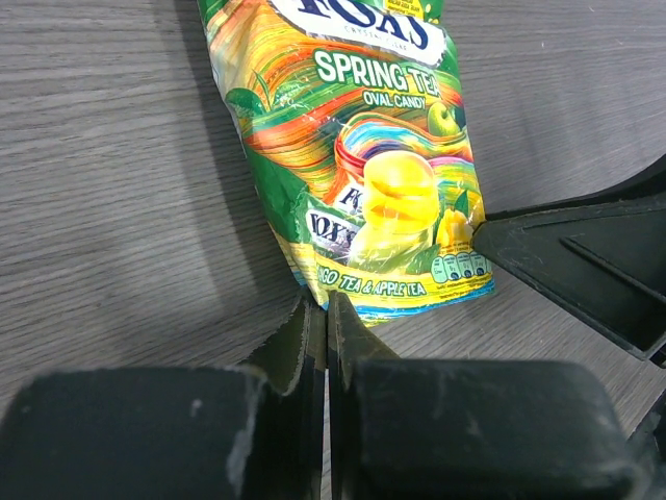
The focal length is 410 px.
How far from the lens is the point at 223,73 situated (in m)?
0.131

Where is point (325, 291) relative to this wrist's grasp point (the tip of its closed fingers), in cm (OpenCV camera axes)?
(0.0, -0.5, -1.1)

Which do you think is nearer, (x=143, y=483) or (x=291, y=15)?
(x=143, y=483)

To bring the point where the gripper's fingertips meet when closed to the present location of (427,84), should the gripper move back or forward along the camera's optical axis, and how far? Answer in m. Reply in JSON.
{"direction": "forward", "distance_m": 0.021}

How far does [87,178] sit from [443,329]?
0.164 metres

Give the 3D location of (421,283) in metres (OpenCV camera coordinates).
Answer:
(0.037, 0.013, 0.171)

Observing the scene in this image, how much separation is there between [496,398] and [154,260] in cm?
12.4

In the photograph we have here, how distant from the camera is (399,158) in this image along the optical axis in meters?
0.154

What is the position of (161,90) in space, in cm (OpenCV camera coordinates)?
(-6.0, -5.6, 14.0)

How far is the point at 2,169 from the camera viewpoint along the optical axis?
114mm

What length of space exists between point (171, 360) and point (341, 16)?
134 millimetres

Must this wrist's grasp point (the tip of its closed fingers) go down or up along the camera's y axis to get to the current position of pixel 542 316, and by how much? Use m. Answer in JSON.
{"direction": "down", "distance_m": 0.021}

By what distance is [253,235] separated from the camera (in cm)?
15.4

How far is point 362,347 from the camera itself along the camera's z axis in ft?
0.304

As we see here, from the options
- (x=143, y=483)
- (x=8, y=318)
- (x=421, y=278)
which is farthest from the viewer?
(x=421, y=278)

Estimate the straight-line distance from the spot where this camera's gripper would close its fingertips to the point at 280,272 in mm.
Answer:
22

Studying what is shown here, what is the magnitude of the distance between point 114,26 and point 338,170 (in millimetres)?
88

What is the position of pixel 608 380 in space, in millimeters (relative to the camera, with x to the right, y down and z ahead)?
(195, 91, 287)

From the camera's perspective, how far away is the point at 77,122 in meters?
0.125

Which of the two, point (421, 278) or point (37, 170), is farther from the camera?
point (421, 278)

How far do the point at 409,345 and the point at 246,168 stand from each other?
10.7 cm

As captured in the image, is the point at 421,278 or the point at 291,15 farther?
the point at 421,278

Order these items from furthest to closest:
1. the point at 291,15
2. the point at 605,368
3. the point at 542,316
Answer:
the point at 605,368 → the point at 542,316 → the point at 291,15

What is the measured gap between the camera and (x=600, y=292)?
172 millimetres

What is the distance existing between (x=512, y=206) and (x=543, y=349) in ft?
0.293

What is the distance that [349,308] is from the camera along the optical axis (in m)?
0.124

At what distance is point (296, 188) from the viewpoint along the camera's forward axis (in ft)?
0.429
